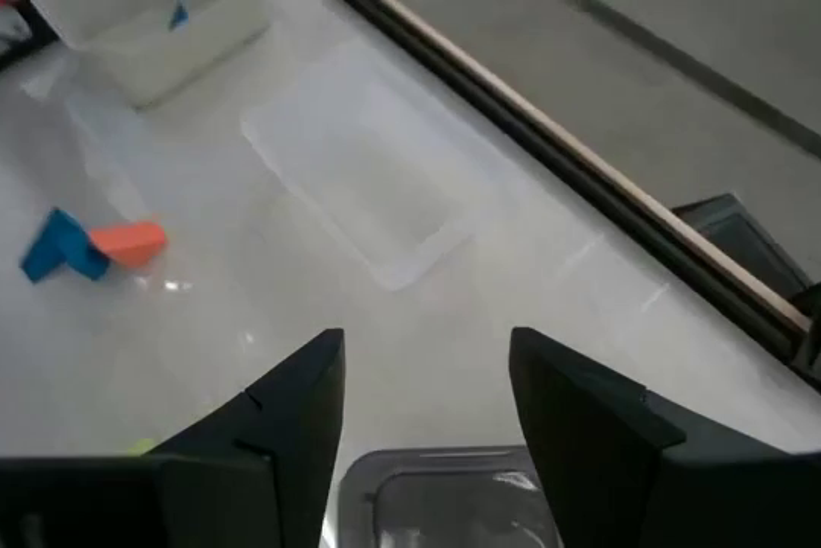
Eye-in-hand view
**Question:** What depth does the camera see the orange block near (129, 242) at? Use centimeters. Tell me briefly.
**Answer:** Close to 40.1cm.

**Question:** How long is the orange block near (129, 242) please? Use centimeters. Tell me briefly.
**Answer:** Roughly 5.4cm at its longest.

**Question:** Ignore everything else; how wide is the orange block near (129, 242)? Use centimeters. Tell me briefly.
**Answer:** Close to 3.7cm.

